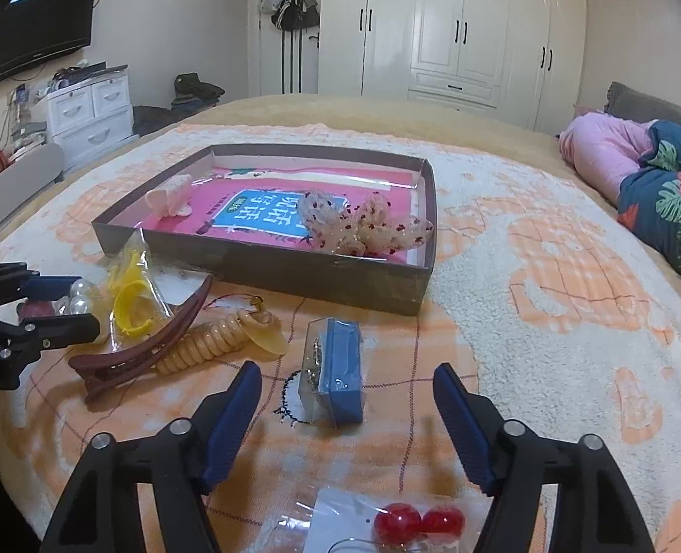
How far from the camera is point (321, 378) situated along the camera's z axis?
0.114 metres

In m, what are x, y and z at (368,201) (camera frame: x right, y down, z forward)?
(0.022, -0.061, 0.236)

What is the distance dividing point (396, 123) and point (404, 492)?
0.818m

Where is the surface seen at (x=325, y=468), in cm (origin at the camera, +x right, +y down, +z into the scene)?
(-0.7, 7.9, 10.4)

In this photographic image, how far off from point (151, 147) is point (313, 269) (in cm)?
62.7

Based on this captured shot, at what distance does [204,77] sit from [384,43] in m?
1.613

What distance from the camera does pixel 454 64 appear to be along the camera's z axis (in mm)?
1894

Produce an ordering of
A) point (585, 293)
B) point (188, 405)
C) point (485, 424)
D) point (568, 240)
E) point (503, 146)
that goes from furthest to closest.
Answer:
point (503, 146)
point (568, 240)
point (585, 293)
point (188, 405)
point (485, 424)

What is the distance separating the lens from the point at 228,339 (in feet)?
0.495

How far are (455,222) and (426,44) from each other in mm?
2526

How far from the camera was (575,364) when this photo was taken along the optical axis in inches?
5.60

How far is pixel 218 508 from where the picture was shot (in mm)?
86

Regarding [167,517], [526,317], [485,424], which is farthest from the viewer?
[526,317]

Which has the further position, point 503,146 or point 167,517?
point 503,146

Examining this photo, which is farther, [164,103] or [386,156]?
[164,103]

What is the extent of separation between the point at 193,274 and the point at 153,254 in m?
0.050

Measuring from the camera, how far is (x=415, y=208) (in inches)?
11.92

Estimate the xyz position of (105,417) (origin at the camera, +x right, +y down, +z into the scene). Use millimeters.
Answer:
(-125, 72, 107)

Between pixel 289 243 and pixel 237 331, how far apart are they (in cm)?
10.7

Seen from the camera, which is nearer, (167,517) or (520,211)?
(167,517)

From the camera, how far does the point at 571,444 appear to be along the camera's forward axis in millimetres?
58

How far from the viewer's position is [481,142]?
66.9 centimetres

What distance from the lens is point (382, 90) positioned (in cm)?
220.5
